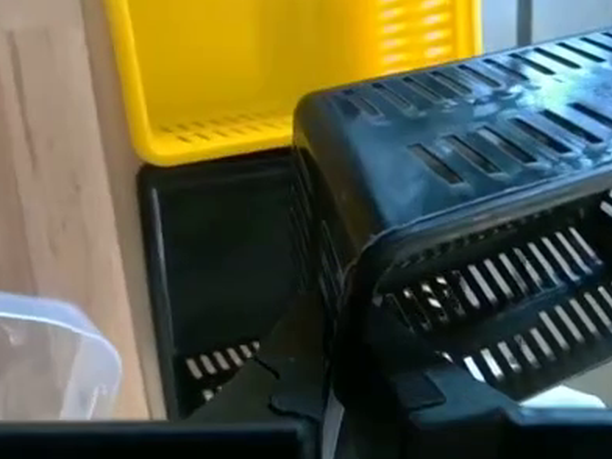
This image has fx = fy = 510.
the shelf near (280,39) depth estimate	24.2 cm.
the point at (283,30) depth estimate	24.1 cm.
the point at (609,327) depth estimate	19.1 cm.
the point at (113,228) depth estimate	36.8 cm.
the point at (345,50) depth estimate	25.8 cm.
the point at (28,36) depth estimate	31.7 cm.
